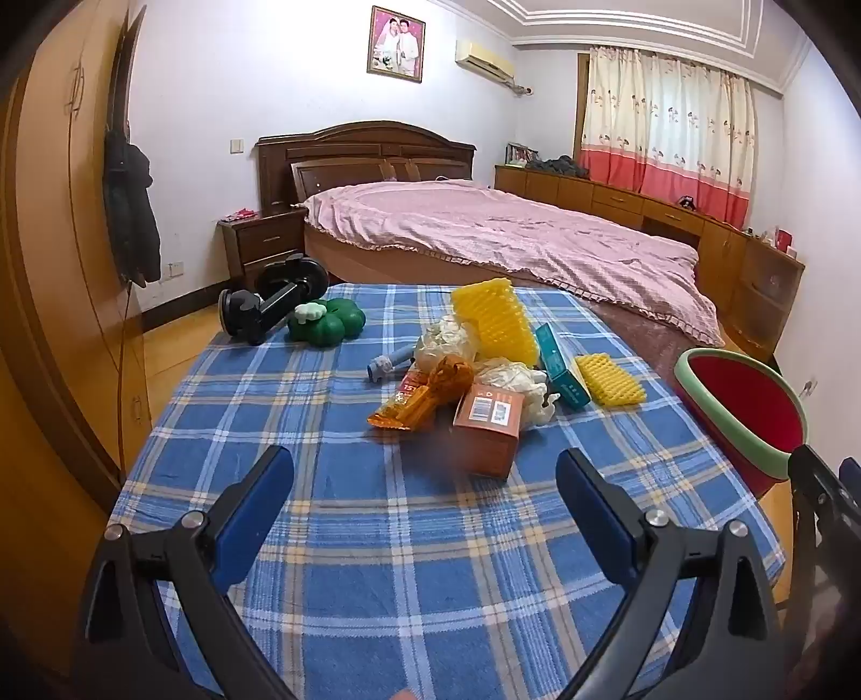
The orange box is approximately 0.043 m in width.
The physical length of the orange box comes to roughly 0.063 m.
The range from the camera to the pink cover seen at (491, 239) is 1.094 m.
Between the blue plaid cloth and the orange box, the more distant from the lens is the orange box.
